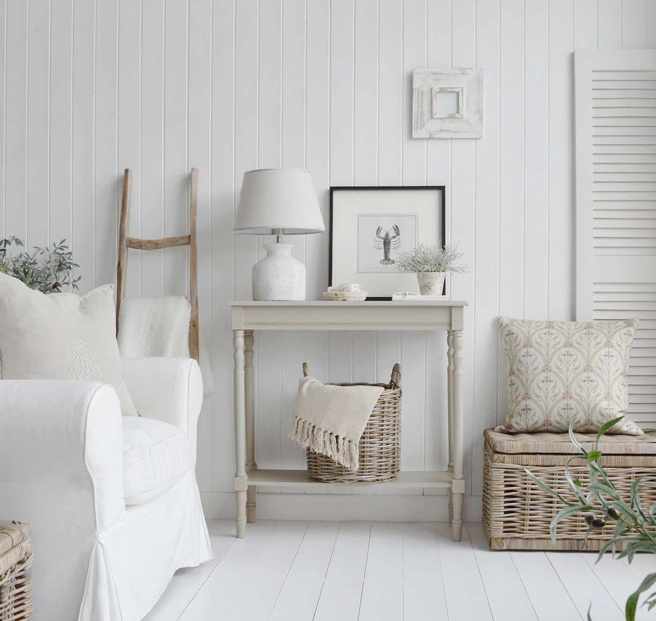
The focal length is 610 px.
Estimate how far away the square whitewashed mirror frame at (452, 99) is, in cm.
252.5
